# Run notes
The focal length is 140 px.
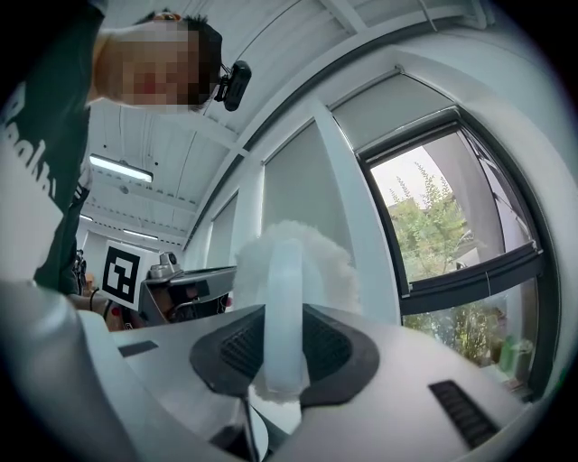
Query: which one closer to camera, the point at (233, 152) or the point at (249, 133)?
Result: the point at (249, 133)
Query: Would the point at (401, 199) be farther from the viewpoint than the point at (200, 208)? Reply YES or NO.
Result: NO
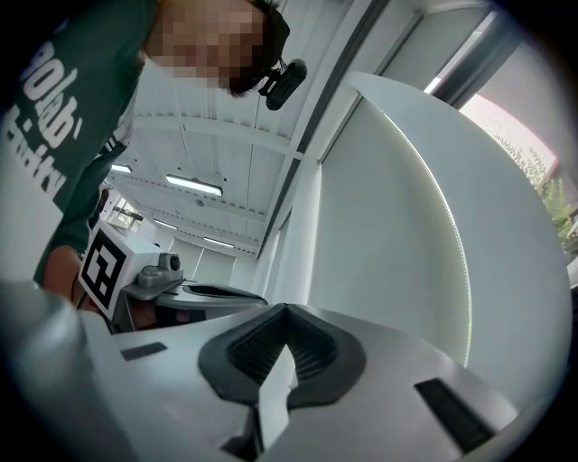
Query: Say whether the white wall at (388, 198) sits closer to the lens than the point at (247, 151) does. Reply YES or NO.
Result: YES
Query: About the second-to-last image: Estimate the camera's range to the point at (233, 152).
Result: about 1.347 metres
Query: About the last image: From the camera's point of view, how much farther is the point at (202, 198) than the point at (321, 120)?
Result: about 1.728 metres
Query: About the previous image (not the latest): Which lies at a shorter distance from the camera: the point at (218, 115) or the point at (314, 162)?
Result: the point at (314, 162)
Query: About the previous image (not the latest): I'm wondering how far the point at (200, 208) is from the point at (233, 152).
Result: about 1.448 metres
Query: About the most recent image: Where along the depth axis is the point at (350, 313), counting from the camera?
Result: about 0.414 metres
